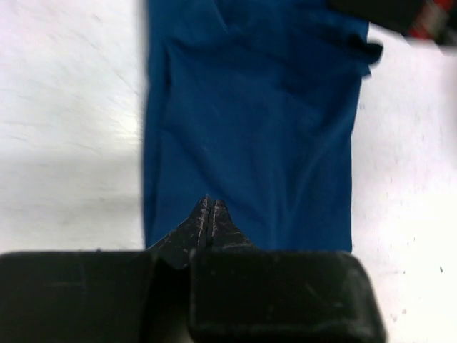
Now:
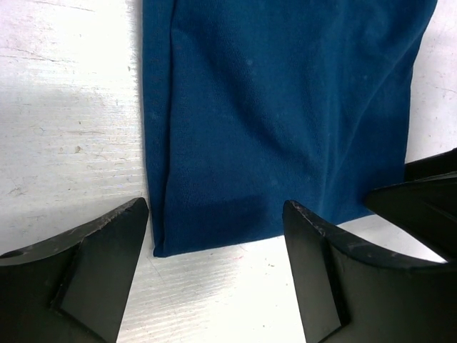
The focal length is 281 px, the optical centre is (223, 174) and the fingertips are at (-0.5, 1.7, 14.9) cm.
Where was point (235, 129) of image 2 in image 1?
[201, 189]
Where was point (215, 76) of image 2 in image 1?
[186, 156]
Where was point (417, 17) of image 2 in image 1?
[341, 112]
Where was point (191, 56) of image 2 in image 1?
[171, 146]
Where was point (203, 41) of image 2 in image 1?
[178, 136]
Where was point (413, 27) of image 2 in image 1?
[341, 119]
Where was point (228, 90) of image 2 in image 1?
[195, 164]
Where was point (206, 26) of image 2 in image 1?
[181, 128]
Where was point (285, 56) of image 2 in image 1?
[235, 143]
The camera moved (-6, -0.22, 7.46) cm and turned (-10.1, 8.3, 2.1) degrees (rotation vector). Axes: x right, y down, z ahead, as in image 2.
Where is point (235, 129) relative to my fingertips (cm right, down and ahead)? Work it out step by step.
In image 1: (201, 189)
Lens distortion: small
Corrected for the turn = (201, 189) rotated by (10.1, -8.3, -2.1) degrees = (159, 141)
Parallax in x = 159 - 235 = -76 px
Pixels from centre = 159 - 223 = -64 px
Depth = (focal length * move right - pixels from centre * move ahead) / parallax = (281 * (-6) - (-64) * 7.46) / (-76) = (-1686 - (-477.44)) / (-76) = -1208.56 / (-76) = 15.9 cm
Right of the camera = (x - centre x) * depth / focal length = (235 - 223) * 15.9 / 281 = 0.7 cm
Down from the camera = (y - centre y) * depth / focal length = (129 - 174) * 15.9 / 281 = -2.5 cm
Offset = (right, down, depth) - fingertips = (0.7, -2.5, 15.9) - (-0.5, 1.7, 14.9) = (1.2, -4.2, 1.0) cm
Would the fingertips close on that exact spot? no
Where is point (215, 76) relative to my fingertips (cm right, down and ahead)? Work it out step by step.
In image 1: (186, 156)
Lens distortion: small
Corrected for the turn = (186, 156) rotated by (10.1, -8.3, -2.1) degrees = (140, 106)
Parallax in x = 140 - 215 = -75 px
Pixels from centre = 140 - 223 = -83 px
Depth = (focal length * move right - pixels from centre * move ahead) / parallax = (281 * (-6) - (-83) * 7.46) / (-75) = (-1686 - (-619.18)) / (-75) = -1066.82 / (-75) = 14.2 cm
Right of the camera = (x - centre x) * depth / focal length = (215 - 223) * 14.2 / 281 = -0.4 cm
Down from the camera = (y - centre y) * depth / focal length = (76 - 174) * 14.2 / 281 = -5.0 cm
Offset = (right, down, depth) - fingertips = (-0.4, -5.0, 14.2) - (-0.5, 1.7, 14.9) = (0.1, -6.7, -0.7) cm
Would the fingertips close on that exact spot? no
